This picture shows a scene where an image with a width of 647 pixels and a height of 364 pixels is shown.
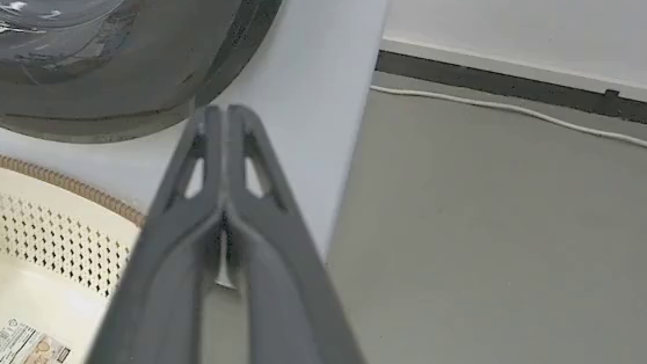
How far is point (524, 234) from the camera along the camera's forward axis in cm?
83.2

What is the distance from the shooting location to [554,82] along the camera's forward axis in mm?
996

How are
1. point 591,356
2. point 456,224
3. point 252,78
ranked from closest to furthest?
point 252,78
point 591,356
point 456,224

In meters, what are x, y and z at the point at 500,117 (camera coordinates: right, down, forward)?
(0.289, -0.110, 1.008)

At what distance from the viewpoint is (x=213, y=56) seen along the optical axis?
396 millimetres

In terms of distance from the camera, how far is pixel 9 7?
460 mm

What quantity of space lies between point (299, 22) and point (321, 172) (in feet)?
0.474

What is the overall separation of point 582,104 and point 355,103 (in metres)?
0.701

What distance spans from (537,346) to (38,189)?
579mm

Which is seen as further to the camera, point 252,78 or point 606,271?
point 606,271

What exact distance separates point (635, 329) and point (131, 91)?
644 mm

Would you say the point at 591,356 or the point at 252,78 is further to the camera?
the point at 591,356

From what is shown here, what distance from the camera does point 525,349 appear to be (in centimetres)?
71.2

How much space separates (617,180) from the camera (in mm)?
937

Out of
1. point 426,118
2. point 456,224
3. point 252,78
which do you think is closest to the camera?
point 252,78

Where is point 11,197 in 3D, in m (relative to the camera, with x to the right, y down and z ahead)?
(-0.347, 0.023, 0.591)

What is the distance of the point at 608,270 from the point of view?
0.812m

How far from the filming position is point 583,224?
861 mm

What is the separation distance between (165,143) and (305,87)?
0.156 meters

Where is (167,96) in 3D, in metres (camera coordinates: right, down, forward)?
(-0.122, -0.065, 0.431)

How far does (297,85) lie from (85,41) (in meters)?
0.177

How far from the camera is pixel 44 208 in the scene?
0.589 meters

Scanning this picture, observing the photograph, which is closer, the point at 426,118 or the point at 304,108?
the point at 304,108
